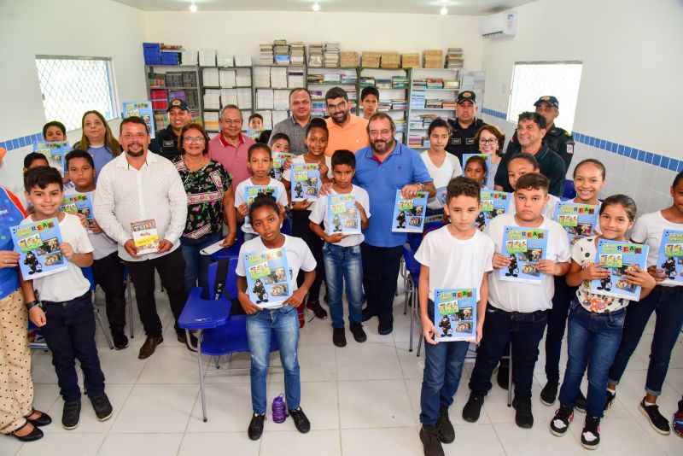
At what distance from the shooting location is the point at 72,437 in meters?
2.59

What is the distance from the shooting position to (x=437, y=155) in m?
3.73

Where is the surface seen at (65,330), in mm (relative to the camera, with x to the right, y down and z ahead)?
(-1626, 601, 2596)

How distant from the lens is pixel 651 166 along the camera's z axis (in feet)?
13.4

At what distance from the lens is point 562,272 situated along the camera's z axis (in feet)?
7.97

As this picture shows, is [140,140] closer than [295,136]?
Yes

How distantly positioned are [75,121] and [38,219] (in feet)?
14.6

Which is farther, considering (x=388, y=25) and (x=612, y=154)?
(x=388, y=25)

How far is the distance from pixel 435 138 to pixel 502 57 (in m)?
5.10

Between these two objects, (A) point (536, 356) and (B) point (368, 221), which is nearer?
(A) point (536, 356)

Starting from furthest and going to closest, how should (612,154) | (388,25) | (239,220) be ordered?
(388,25) → (612,154) → (239,220)

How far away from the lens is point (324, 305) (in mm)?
4105

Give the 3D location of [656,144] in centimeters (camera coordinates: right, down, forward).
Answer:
(289, -77, 405)

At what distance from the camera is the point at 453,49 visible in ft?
28.1

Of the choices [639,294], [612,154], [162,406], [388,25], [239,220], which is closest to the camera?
[639,294]

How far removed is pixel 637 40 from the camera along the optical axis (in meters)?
4.33

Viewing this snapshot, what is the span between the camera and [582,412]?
9.32ft

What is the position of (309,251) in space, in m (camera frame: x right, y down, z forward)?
(-0.19, 0.14, 2.62)

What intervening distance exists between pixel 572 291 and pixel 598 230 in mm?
398

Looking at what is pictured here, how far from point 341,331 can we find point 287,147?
1597 millimetres

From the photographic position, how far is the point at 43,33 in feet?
16.8

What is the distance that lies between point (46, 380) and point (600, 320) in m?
3.58

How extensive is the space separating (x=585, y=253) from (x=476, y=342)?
749mm
